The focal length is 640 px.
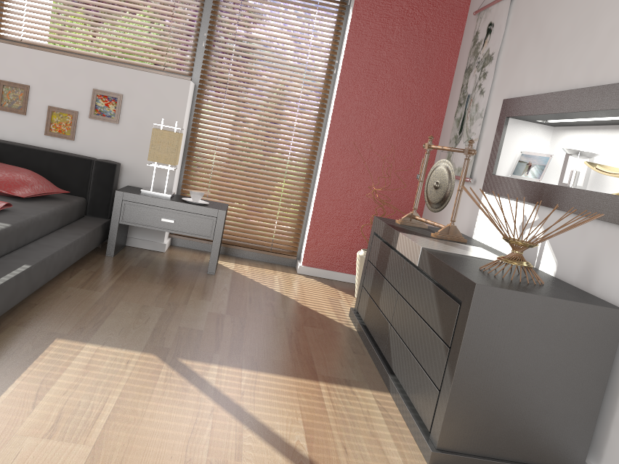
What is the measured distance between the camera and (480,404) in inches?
81.6

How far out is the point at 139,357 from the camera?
247cm

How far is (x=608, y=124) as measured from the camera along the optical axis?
2.94 metres

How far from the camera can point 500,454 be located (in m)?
2.11

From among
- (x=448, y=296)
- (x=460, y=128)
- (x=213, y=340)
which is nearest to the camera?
(x=448, y=296)

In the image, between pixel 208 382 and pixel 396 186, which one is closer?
pixel 208 382

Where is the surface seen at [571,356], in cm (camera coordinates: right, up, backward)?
(83, -40, -207)

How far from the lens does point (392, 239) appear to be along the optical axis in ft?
10.4

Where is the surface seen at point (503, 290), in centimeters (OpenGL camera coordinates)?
(60, -18, -202)

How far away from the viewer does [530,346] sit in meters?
2.06

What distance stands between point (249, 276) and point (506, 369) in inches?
96.7

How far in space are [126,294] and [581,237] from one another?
2153mm

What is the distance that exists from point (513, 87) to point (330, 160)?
1.49 meters

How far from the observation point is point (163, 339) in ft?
8.96

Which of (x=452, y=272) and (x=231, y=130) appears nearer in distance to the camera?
(x=452, y=272)

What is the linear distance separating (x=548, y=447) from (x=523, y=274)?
0.63 m

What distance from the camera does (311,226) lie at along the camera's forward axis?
15.4 feet

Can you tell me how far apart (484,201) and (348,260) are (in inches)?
54.3

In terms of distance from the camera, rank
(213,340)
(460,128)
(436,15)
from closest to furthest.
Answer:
(213,340) < (460,128) < (436,15)

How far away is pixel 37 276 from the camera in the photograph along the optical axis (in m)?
2.83

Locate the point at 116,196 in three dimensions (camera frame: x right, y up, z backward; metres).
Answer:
(-1.21, 0.22, -4.00)

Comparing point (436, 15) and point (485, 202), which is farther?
point (436, 15)

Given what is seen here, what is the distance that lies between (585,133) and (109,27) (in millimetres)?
3209
